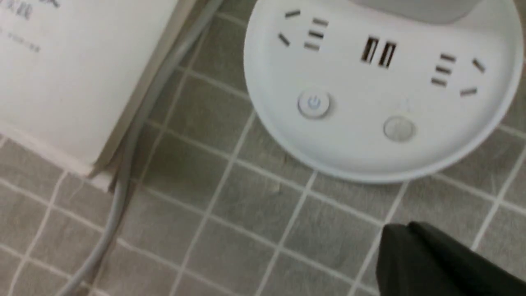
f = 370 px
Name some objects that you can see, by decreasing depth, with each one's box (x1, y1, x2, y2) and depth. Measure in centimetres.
1. gray cable: [56, 0, 223, 296], 20.5 cm
2. white book: [0, 0, 195, 176], 19.3 cm
3. white round power strip: [244, 0, 524, 183], 18.2 cm

